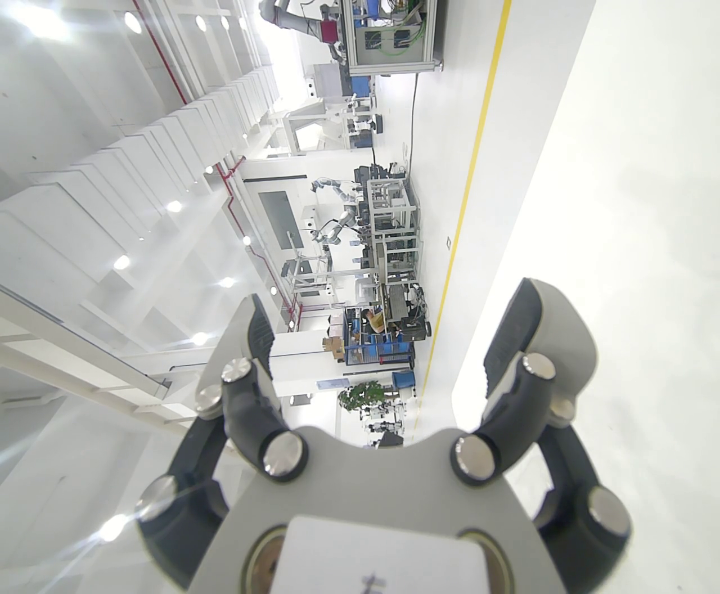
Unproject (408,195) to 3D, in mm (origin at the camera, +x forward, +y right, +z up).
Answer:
(4262, 450, 1399)

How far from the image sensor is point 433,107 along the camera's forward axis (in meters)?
2.856

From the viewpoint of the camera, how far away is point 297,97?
19.366 ft

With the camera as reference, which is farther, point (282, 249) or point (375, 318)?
point (282, 249)

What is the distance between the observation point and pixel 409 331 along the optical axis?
13.656ft

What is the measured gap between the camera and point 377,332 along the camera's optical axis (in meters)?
4.908

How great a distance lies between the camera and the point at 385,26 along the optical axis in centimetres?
228.5

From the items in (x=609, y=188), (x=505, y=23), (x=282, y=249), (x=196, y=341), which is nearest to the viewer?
(x=609, y=188)

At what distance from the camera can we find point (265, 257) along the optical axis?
685.5cm

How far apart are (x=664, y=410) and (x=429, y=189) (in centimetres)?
348.7

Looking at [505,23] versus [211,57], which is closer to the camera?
[505,23]

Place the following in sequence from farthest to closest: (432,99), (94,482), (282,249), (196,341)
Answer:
(282,249) > (196,341) > (94,482) > (432,99)

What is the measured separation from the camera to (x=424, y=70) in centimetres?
252.8

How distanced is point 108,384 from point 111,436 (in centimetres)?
78.1

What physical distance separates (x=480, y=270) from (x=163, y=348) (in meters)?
5.654

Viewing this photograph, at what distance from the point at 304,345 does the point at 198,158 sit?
13.448 ft

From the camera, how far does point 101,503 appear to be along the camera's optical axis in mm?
3418

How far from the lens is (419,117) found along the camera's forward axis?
135.88 inches

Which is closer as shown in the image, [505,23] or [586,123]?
[586,123]

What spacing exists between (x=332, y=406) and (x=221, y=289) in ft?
13.713

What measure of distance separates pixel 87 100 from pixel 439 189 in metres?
4.658

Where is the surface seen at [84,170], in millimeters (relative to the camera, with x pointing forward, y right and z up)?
(2795, -3327, 1204)

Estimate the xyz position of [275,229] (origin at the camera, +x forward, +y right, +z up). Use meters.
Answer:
(6.769, -2.867, 1.298)
